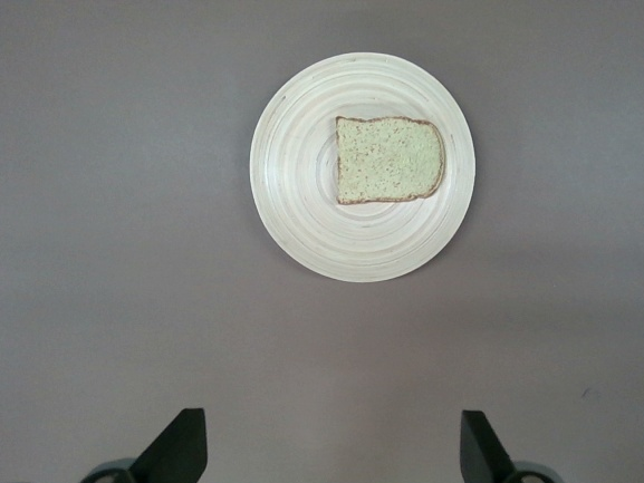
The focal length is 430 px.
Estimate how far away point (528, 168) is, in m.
0.607
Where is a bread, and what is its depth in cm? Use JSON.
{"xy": [391, 156], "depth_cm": 57.8}
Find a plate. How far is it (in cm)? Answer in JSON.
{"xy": [368, 242], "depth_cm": 61.7}
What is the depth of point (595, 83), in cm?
58.1
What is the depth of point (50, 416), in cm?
70.5
